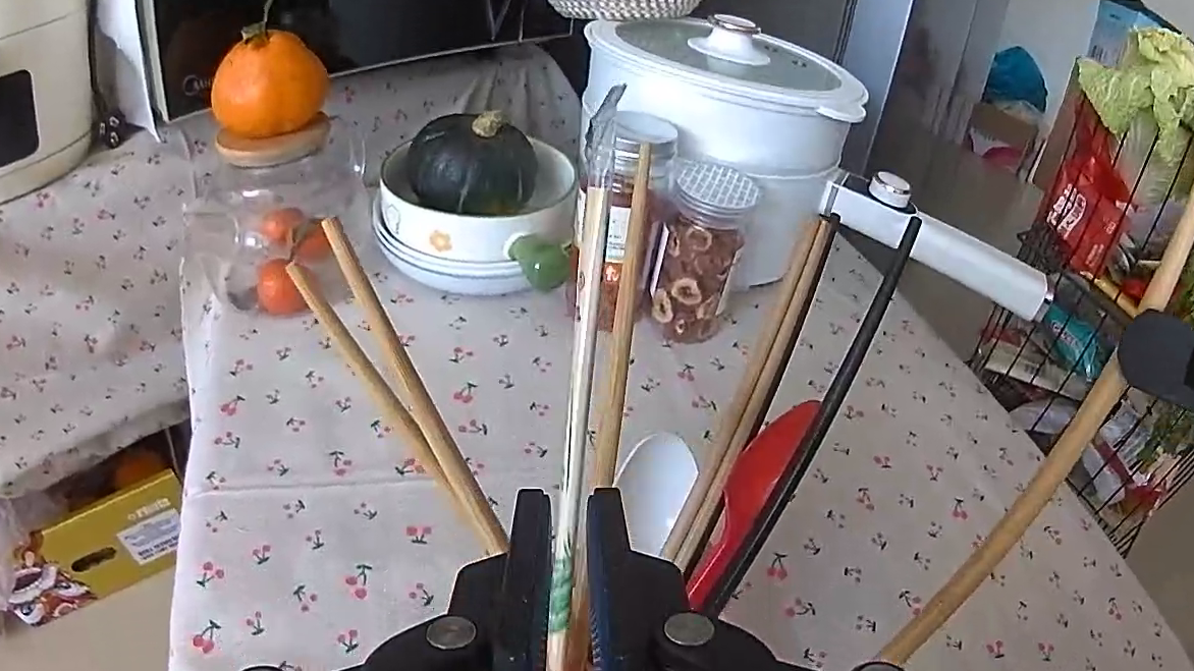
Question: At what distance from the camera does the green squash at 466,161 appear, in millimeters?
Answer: 427 millimeters.

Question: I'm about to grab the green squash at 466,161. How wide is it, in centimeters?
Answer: 9.7 centimeters.

